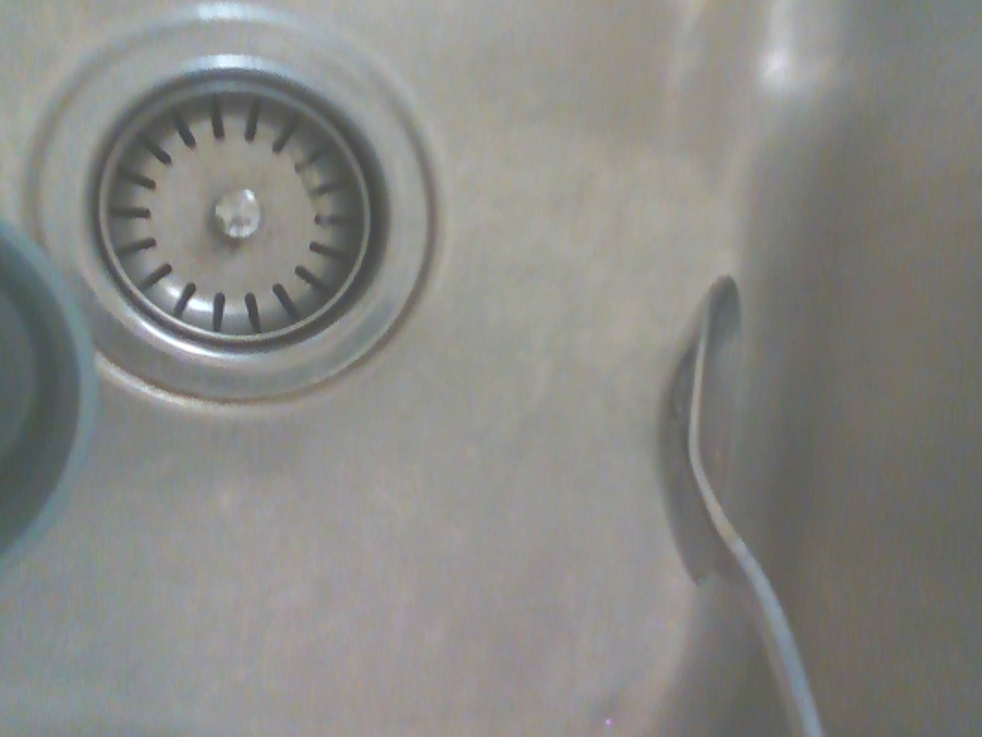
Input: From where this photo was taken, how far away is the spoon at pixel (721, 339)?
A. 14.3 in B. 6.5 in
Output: A. 14.3 in
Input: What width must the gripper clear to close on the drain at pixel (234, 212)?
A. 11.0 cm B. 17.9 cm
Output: A. 11.0 cm
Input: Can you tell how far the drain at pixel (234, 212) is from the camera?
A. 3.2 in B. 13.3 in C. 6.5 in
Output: B. 13.3 in
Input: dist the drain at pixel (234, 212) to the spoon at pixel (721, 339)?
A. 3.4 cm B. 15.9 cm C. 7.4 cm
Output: B. 15.9 cm
